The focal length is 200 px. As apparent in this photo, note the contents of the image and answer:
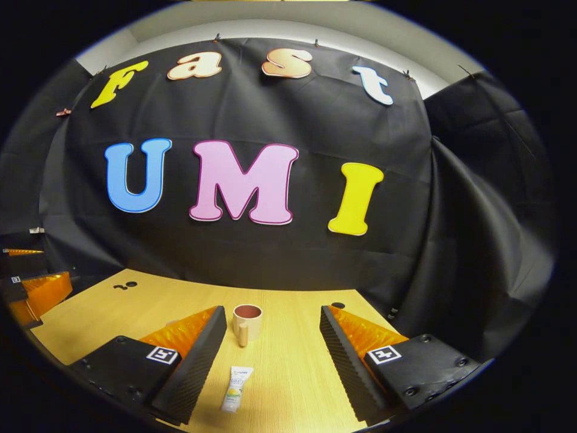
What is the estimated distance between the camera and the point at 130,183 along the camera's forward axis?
55.2cm

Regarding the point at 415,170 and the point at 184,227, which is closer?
the point at 184,227

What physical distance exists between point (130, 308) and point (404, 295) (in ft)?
3.587

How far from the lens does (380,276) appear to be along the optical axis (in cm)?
79.0

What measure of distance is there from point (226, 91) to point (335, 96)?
1.409 feet

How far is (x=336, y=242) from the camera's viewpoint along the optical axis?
732mm

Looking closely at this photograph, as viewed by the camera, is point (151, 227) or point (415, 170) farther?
point (415, 170)

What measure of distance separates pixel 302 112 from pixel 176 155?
500mm

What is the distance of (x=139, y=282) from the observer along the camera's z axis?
1.963 ft

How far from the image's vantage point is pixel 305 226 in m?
0.703

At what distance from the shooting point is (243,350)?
37.4cm

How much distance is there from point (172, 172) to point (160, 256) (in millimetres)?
401

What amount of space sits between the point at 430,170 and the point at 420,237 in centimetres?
36.8

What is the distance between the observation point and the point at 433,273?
62.4 centimetres

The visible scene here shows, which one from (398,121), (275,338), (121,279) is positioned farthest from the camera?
(398,121)

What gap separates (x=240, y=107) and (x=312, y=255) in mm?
692

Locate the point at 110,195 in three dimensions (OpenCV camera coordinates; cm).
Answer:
(-70.0, -10.5, 51.8)

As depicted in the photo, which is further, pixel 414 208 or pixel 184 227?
pixel 414 208

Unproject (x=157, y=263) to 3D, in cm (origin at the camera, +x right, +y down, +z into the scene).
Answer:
(-56.6, 23.2, 68.1)

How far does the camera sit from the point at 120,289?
1.630 ft

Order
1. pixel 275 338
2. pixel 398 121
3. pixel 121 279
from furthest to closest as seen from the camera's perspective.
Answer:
pixel 398 121 > pixel 121 279 > pixel 275 338

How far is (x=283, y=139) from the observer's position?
0.643 m

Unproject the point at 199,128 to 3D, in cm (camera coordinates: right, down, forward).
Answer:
(-31.4, -36.6, 58.0)
